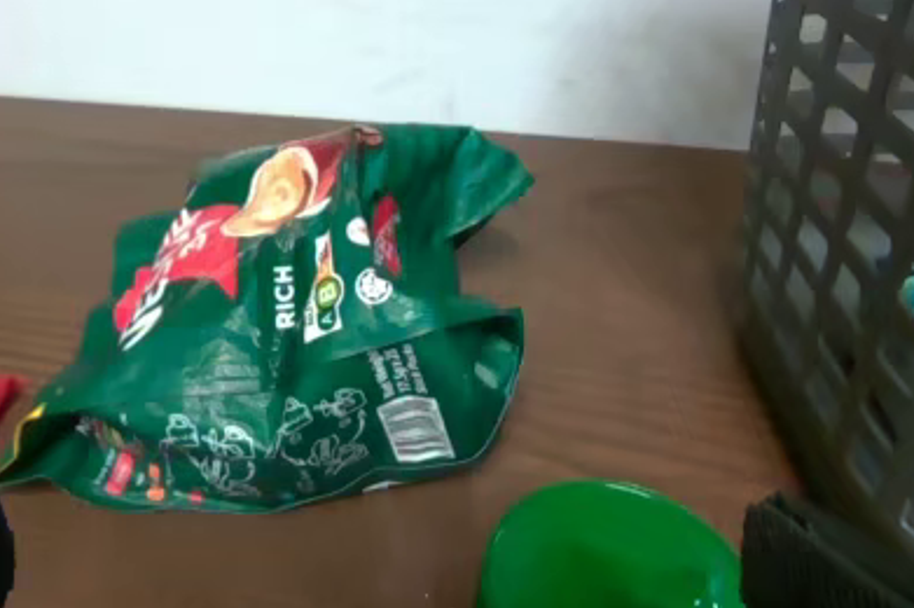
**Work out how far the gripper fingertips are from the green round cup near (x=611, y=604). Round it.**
11 centimetres.

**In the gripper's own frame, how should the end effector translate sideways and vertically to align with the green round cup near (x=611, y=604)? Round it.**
Right: 6 centimetres, then down: 8 centimetres.

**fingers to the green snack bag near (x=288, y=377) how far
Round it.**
18 centimetres.

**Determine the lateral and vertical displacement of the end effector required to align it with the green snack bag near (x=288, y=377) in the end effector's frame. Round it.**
Left: 3 centimetres, then down: 8 centimetres.

